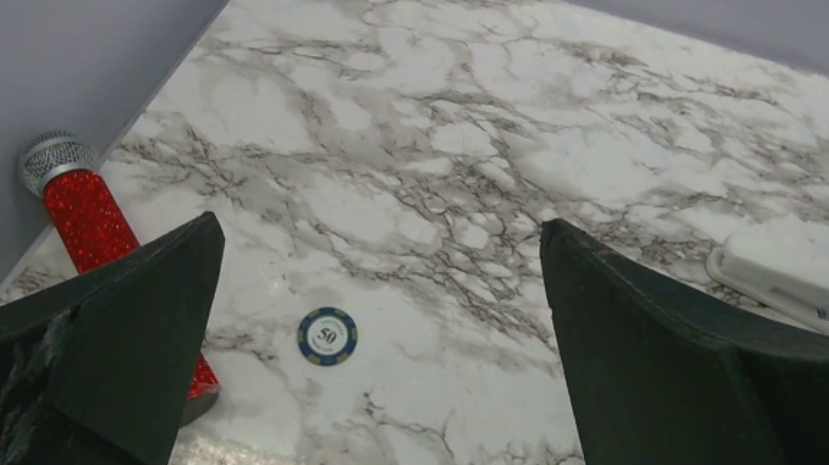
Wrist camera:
Distance from the jaw tips to the blue chip @ <327, 334> along the approach axis?

0.072 meters

How far forward must the end effector still travel before its fingertips draw level with the red microphone @ <58, 173>?

0.157 meters

does the gripper need to shift right to line up with the red microphone @ <58, 173>

no

Is the target, the blue chip @ <327, 334>, left or right of where the fingers are?

left

